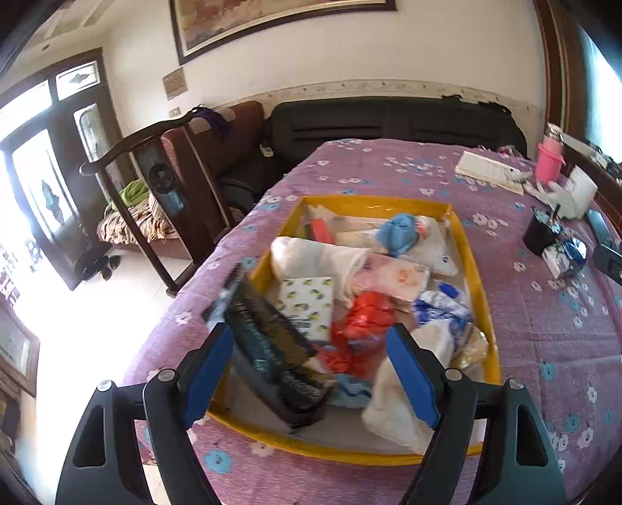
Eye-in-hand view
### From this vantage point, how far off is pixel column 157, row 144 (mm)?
606 mm

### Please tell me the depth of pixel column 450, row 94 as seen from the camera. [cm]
117.7 cm

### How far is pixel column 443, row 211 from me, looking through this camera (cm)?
30.7 cm

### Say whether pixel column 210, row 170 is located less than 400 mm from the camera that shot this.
No

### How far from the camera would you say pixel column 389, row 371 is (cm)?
15.3 cm

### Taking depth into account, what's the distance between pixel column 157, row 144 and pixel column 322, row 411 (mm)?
854 mm

